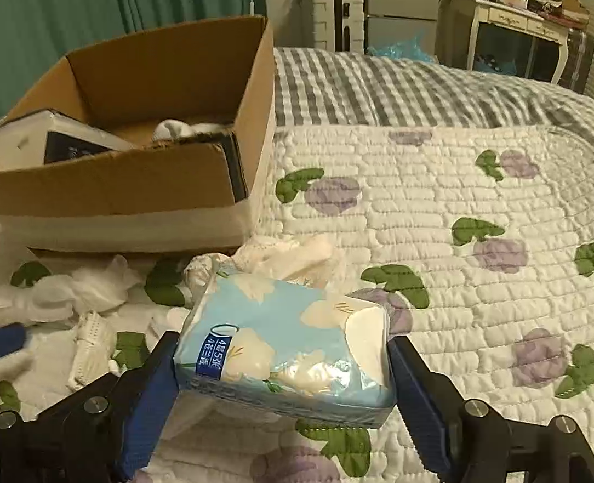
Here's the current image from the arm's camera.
pixel <347, 291> range from camera: 21.1 cm
est. distance pixel <419, 154> to pixel <472, 55>: 176.7 cm
shallower of pixel <528, 291> and pixel <419, 154>: pixel <528, 291>
depth of pixel <472, 55>: 149.6 cm
camera depth of pixel <158, 49>: 26.3 cm
depth order pixel <309, 440> vs pixel <395, 127> - farther: pixel <395, 127>
pixel <158, 49> to pixel <309, 440> dist: 33.4 cm
